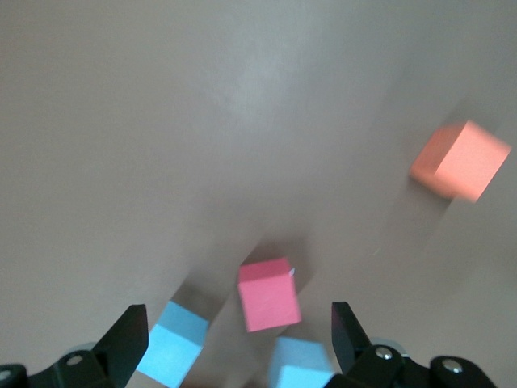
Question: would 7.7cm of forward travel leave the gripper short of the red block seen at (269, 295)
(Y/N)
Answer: Y

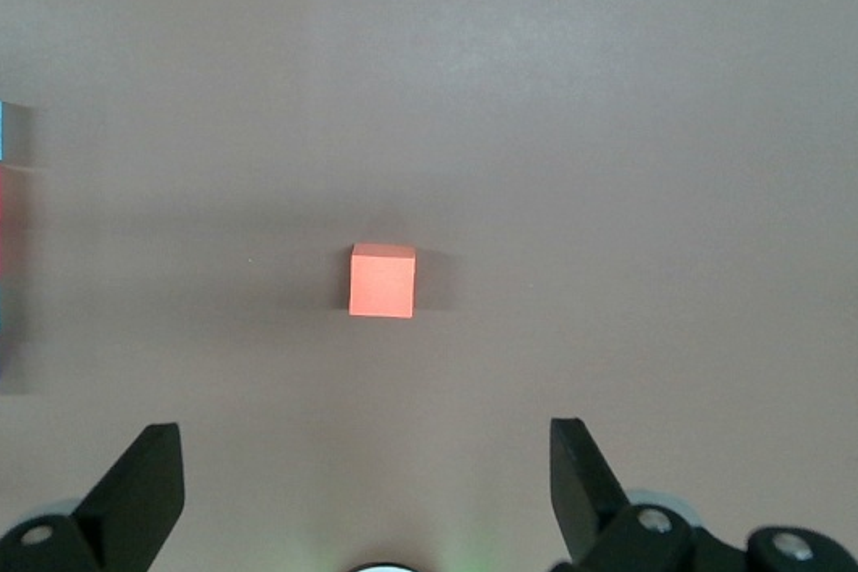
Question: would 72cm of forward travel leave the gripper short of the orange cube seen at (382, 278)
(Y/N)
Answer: N

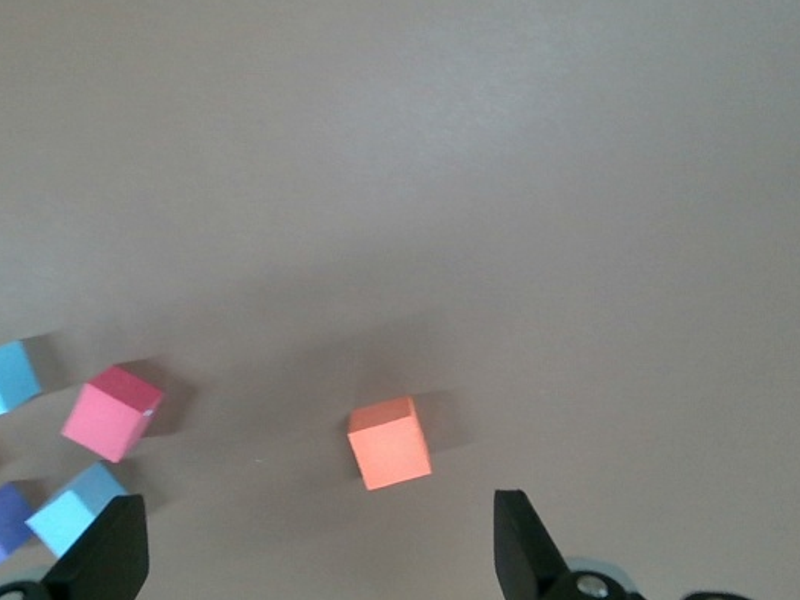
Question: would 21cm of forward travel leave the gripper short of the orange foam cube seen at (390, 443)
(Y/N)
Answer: Y

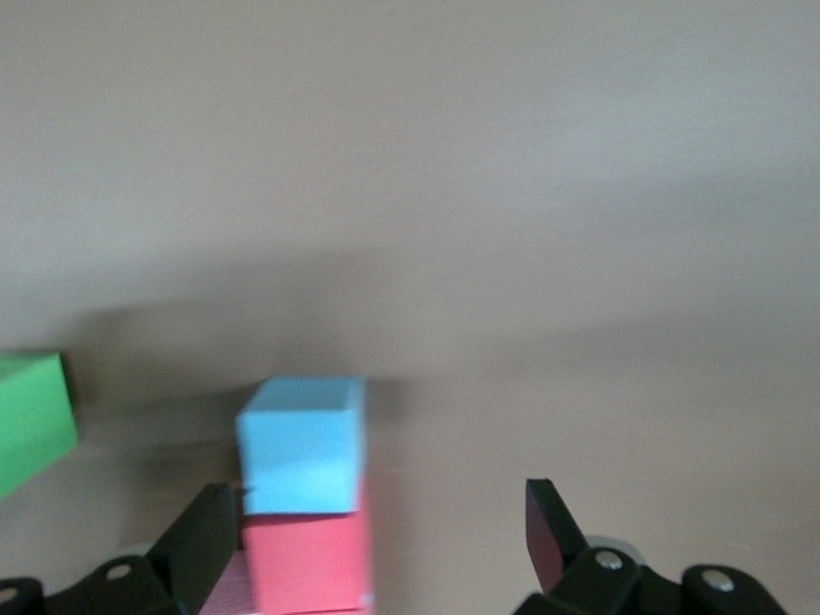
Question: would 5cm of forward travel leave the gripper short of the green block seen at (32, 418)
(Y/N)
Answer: Y

